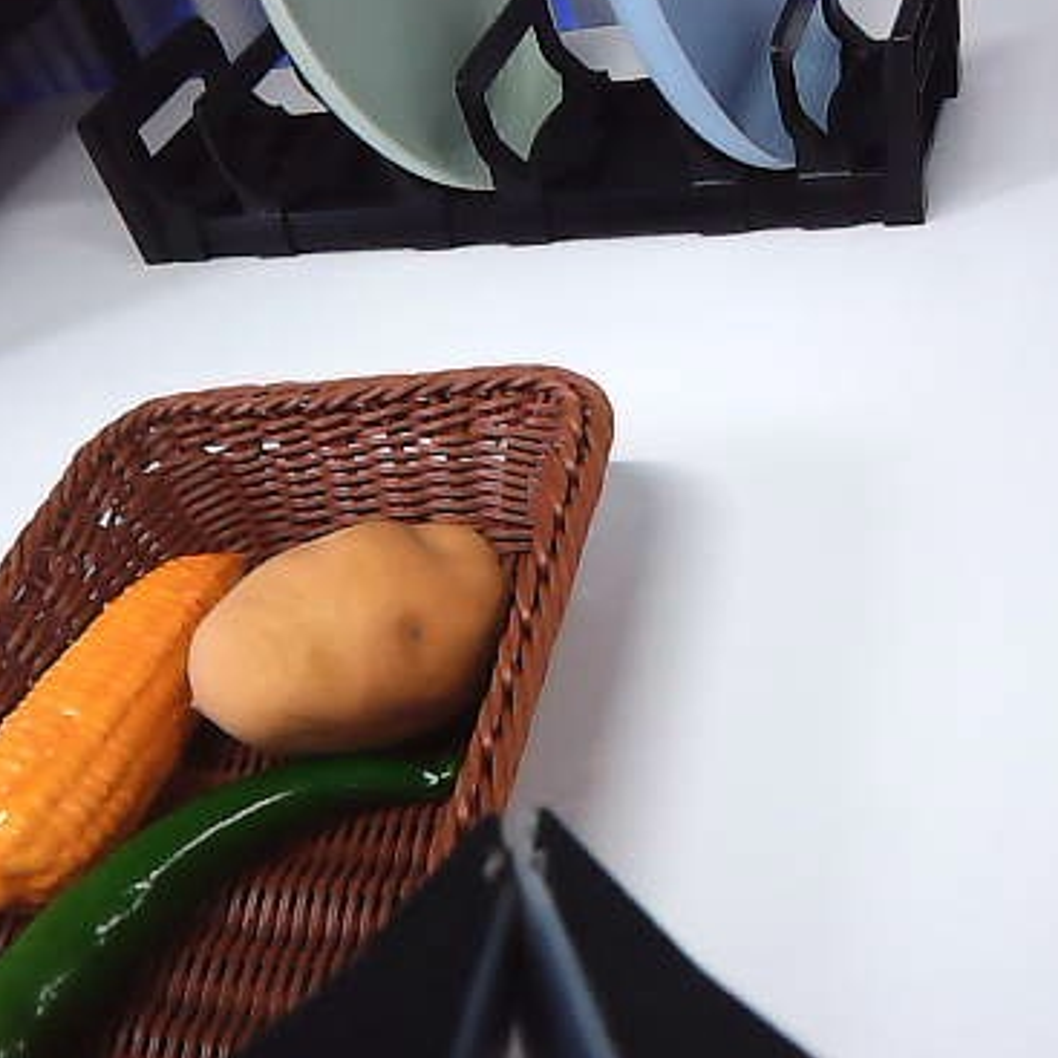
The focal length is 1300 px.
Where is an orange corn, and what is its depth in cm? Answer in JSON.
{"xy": [96, 727], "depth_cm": 36.7}
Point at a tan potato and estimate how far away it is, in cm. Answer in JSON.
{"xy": [347, 638], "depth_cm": 34.5}
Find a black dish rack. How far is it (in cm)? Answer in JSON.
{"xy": [526, 154], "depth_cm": 62.7}
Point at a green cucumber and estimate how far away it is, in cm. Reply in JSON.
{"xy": [168, 900], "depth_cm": 34.8}
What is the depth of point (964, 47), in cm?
63.5
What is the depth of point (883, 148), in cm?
53.8
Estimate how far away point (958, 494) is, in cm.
42.8
